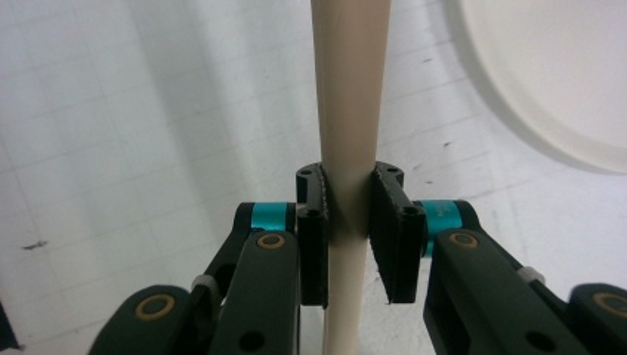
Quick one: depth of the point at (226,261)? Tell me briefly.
Looking through the camera, the point at (226,261) is about 0.074 m away.
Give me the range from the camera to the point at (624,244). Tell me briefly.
From the viewpoint of this photo, the point at (624,244) is 0.163 m away.
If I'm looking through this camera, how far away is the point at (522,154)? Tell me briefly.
Seen from the camera, the point at (522,154) lies at a depth of 0.159 m.
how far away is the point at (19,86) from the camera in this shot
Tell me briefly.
In this image, the depth of the point at (19,86) is roughly 0.137 m.
